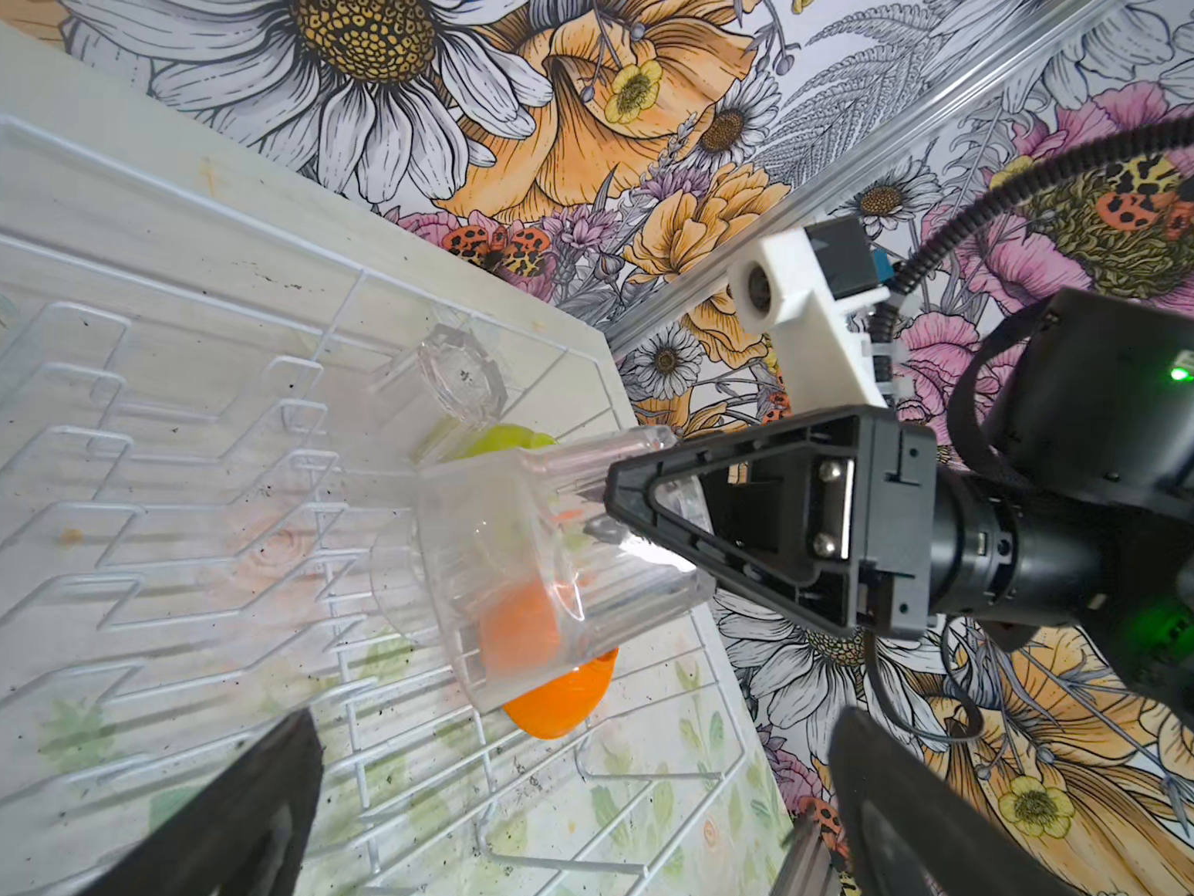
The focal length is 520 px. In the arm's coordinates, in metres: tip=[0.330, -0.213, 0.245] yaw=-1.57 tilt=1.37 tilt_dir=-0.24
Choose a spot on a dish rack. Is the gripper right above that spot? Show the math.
Dish rack: at (131, 487)
Going straight down, the gripper lands at: (120, 894)
Offset right in the picture ≈ -0.076 m, after correcting for the viewing angle (in raw pixels, the point is right of the landing spot)
Offset up in the picture ≈ 0.143 m
Picture right, in the arm's axes = (cos(yaw), sin(yaw)) = (cos(-1.57), sin(-1.57)) = (0.001, -1.000)
Picture up, in the arm's axes = (-sin(yaw), cos(yaw)) = (1.000, 0.001)
Move = offset right * picture right + offset up * picture up = -0.076 * (0.001, -1.000) + 0.143 * (1.000, 0.001) = (0.143, 0.076) m
New position = tip + move = (0.330, -0.213) + (0.143, 0.076) = (0.473, -0.137) m
Length of the move = sqrt(0.143^2 + 0.076^2) = 0.162 m
Lined up (within 0.02 m)? 0.162 >= 0.02, so no
